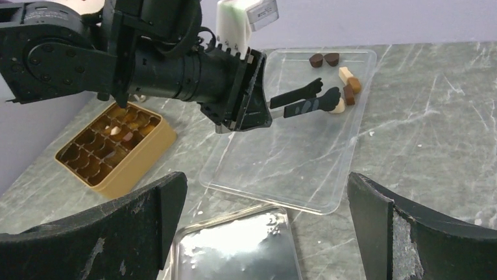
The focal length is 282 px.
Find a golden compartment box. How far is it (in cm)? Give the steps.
Location: (137, 159)
Edge pixels: (83, 183), (149, 110)
Span in the image = √((149 − 83)² + (183 − 110)²) = 98 px
Physical span ≈ 18.3 cm
Distance from the camera = focal length × physical span ÷ span in the image = 282 × 18.3 ÷ 98 = 52.7 cm
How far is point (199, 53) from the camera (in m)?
0.300
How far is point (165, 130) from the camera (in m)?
0.563
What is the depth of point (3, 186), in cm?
64.1
